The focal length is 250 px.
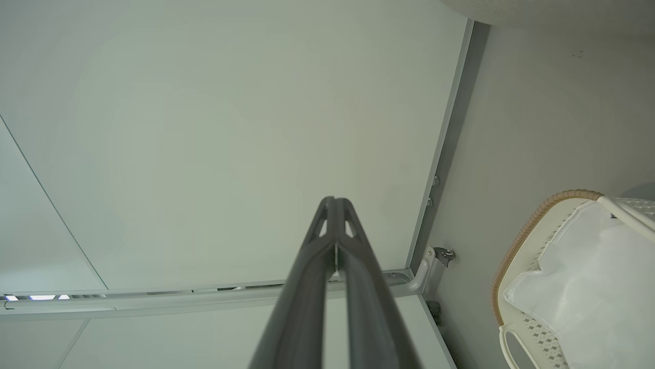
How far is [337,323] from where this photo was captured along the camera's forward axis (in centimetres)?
80.2

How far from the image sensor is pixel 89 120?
62.0cm

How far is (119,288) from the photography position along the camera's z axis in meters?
0.938

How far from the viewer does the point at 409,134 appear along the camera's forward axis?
0.727 m

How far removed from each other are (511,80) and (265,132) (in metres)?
0.616

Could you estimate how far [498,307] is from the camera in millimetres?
441

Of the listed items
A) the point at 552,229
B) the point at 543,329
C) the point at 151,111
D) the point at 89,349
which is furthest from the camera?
the point at 89,349

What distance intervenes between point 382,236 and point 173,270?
78.2 centimetres

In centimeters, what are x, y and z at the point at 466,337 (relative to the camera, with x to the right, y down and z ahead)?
(43.1, 47.5, 75.8)

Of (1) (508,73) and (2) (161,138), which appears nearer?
(1) (508,73)

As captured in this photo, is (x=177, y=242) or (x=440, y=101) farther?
(x=177, y=242)

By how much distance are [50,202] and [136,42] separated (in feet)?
1.822

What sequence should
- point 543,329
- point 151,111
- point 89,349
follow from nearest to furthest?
point 543,329 → point 151,111 → point 89,349

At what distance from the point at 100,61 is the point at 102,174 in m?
0.313

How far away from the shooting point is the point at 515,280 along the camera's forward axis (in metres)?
0.431

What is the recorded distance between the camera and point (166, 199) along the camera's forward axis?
757 millimetres

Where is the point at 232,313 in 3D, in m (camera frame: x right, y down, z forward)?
(-0.318, 0.437, 0.835)

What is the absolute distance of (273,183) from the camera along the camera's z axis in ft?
2.537

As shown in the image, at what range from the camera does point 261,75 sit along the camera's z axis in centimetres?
62.0

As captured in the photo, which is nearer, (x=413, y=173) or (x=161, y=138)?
(x=161, y=138)

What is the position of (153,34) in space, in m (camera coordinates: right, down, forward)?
(-0.394, -0.338, 0.554)

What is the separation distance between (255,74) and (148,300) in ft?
2.723

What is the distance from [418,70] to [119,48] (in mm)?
717
